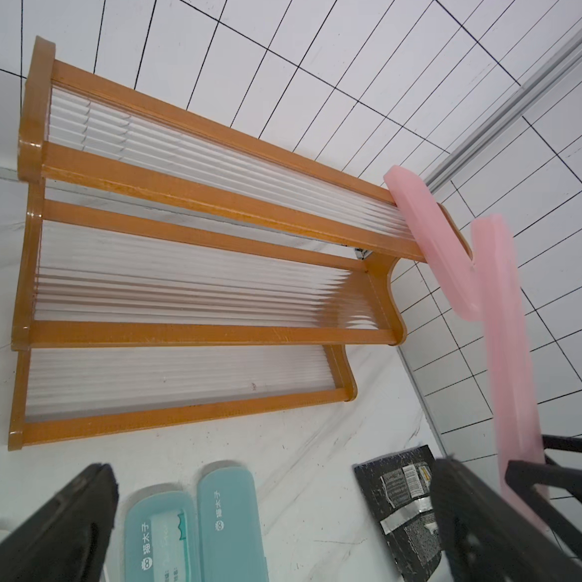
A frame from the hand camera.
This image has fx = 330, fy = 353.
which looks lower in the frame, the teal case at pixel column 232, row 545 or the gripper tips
the teal case at pixel column 232, row 545

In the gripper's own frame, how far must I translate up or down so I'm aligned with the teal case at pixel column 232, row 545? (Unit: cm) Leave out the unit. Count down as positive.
35.0

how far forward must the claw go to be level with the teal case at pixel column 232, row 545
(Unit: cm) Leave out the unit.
16.0

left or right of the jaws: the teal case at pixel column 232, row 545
left

